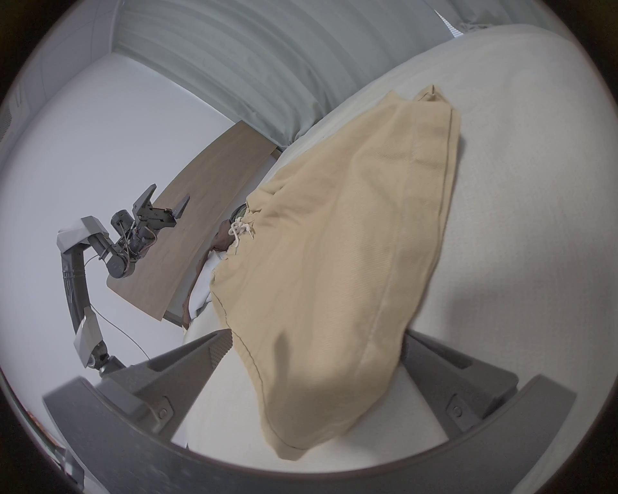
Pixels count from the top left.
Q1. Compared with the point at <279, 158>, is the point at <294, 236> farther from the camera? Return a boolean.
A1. false

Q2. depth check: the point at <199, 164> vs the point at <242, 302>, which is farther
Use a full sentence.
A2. Of the point at <199, 164> and the point at <242, 302>, the more distant from the viewpoint is the point at <199, 164>.

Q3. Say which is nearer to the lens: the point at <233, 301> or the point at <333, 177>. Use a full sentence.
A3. For the point at <233, 301> versus the point at <333, 177>, closer to the camera is the point at <333, 177>.

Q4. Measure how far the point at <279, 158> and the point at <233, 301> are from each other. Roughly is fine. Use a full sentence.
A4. A straight line from the point at <279, 158> to the point at <233, 301> would be 134 cm long.

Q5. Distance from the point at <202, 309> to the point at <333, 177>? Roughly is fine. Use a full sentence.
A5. distance from the point at <333, 177> to the point at <202, 309> is roughly 47 cm

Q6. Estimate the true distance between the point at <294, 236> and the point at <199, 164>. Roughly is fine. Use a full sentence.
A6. Measured point to point, the point at <294, 236> and the point at <199, 164> are 115 cm apart.

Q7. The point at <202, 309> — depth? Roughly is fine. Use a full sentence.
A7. The depth at the point at <202, 309> is 40 cm.

